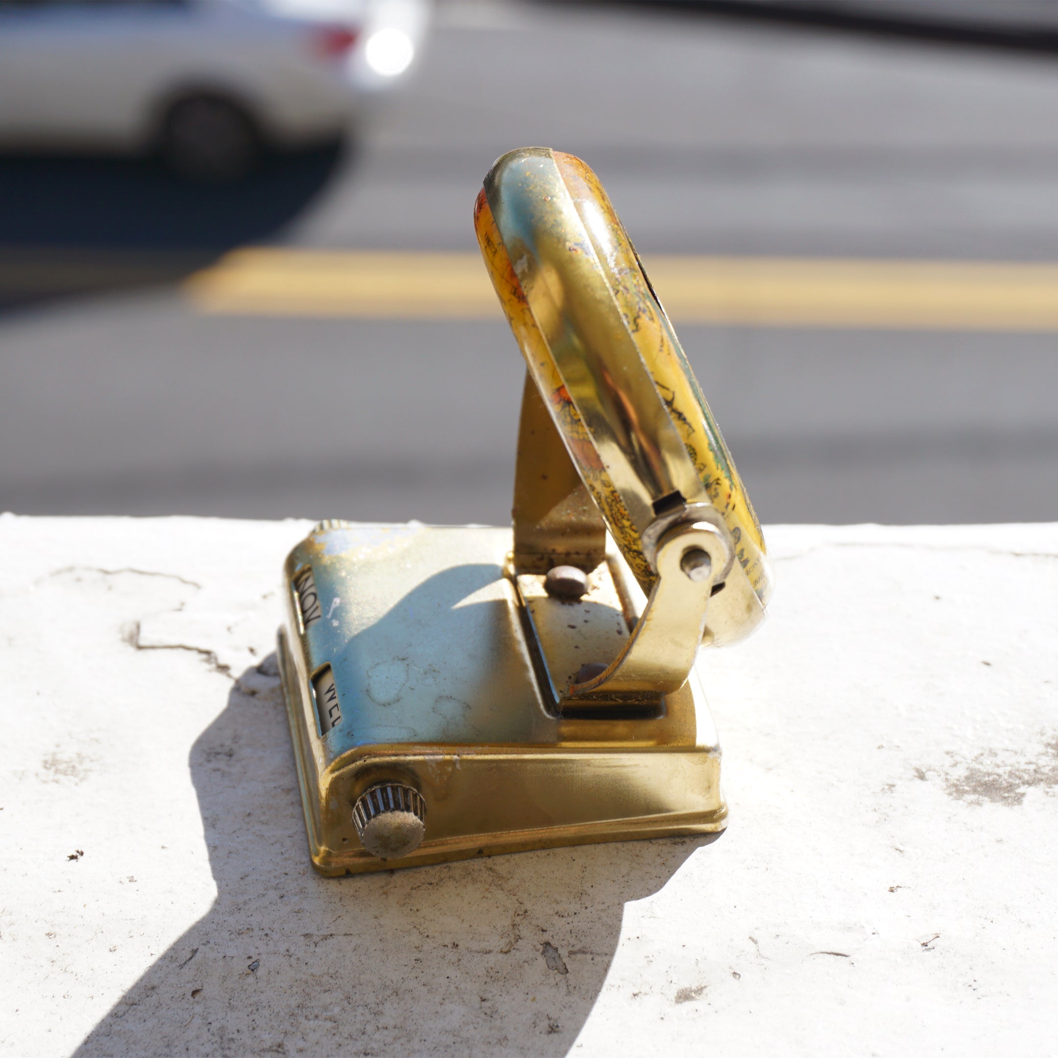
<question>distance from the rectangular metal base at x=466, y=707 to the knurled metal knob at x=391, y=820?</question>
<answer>Best guess: 21 millimeters.</answer>
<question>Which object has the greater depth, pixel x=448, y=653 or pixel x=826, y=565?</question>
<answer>Pixel x=826, y=565 is more distant.</answer>
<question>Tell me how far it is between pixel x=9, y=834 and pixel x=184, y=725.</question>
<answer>My estimate is 32 millimeters.</answer>
